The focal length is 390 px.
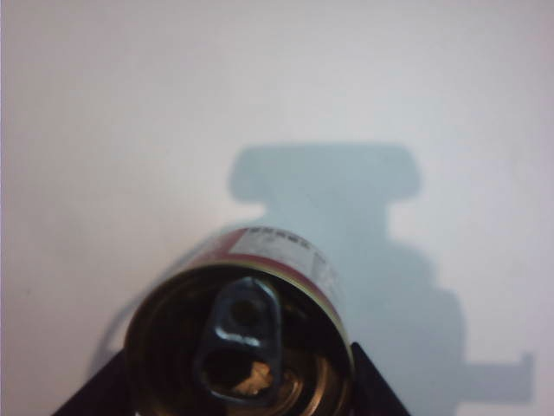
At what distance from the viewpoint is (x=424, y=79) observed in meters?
0.180

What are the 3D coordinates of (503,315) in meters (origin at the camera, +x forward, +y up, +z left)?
(0.166, -0.045, -0.093)

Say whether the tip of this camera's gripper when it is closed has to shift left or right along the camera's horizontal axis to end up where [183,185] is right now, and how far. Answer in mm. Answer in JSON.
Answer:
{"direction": "left", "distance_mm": 38}

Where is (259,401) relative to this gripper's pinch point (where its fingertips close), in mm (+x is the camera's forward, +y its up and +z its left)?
(2, -11, -3)

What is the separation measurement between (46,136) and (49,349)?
101mm

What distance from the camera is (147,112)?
191 mm

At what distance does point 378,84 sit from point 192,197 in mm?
101

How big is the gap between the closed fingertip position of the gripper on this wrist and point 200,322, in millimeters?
17

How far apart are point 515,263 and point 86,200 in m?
0.196

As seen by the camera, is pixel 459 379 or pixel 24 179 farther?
pixel 24 179

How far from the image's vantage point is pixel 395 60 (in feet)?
0.597

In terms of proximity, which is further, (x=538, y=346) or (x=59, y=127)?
(x=59, y=127)

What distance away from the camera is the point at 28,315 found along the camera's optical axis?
7.30 inches

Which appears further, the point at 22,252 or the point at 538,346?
the point at 22,252

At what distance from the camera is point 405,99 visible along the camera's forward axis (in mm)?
180

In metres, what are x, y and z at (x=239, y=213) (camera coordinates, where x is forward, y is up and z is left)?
(0.181, -0.003, 0.020)

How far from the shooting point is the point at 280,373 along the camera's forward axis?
95 mm

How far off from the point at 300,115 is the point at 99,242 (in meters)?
0.112

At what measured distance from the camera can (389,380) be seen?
0.168 meters

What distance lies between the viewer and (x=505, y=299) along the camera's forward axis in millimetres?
167

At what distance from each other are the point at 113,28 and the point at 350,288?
17.0 centimetres

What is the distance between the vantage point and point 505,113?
17.5 cm

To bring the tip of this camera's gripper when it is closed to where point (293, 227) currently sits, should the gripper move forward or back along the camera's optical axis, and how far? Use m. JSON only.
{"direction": "forward", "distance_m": 0.083}

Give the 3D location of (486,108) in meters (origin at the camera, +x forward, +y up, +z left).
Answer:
(0.176, 0.044, -0.091)

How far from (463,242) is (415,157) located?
42mm
